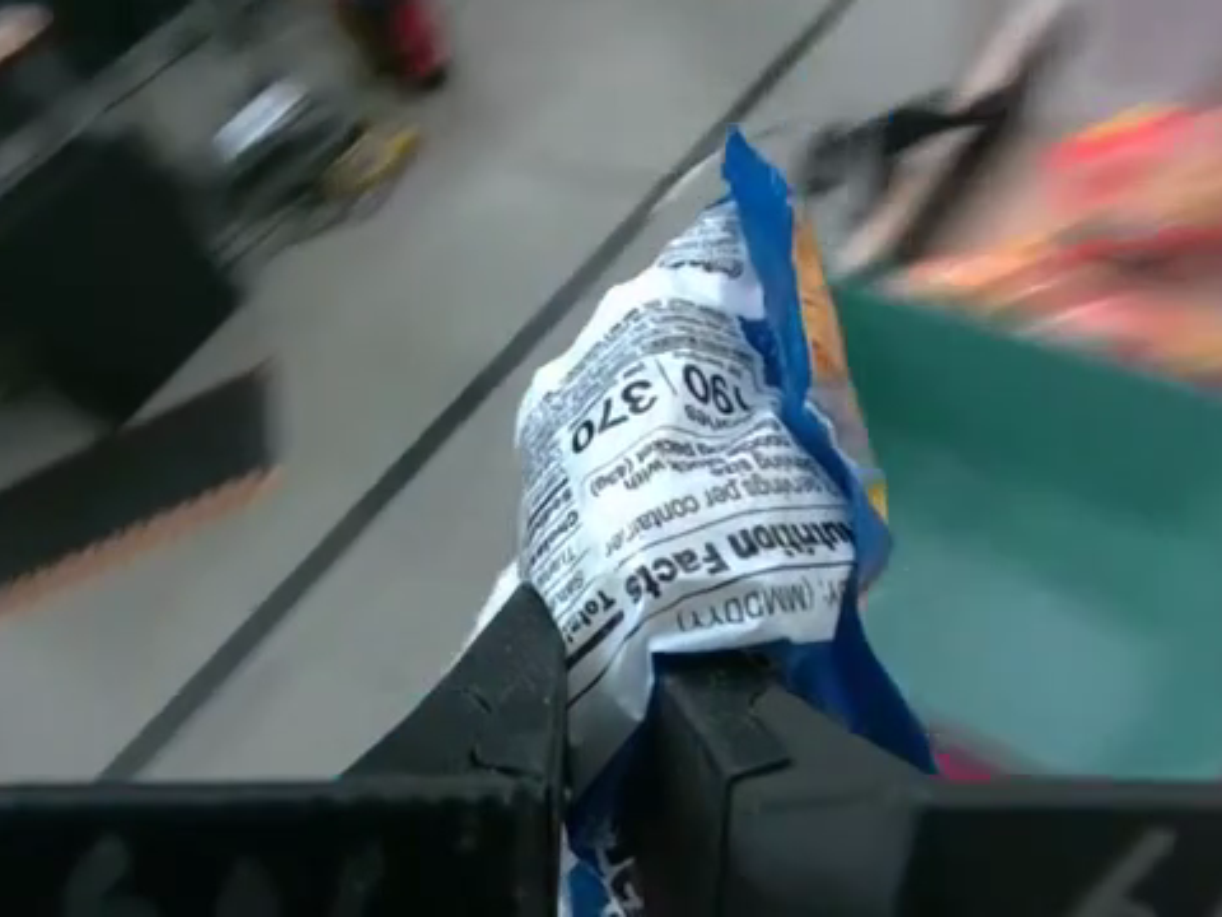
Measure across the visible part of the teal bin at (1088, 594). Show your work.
Physical size: about 14.2 cm
Edges: (991, 747), (1102, 360)
Size in pixels = sqrt((1102 - 991)^2 + (747 - 360)^2) = 403 px
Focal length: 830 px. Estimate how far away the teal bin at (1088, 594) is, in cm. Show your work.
Distance = focal length * physical size / size in pixels = 830 * 14.2 / 403 = 29.2 cm
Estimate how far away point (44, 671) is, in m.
1.76
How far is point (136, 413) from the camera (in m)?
2.27
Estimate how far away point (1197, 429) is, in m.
0.27
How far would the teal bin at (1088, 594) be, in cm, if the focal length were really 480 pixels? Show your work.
Distance = focal length * physical size / size in pixels = 480 * 14.2 / 403 = 16.9 cm
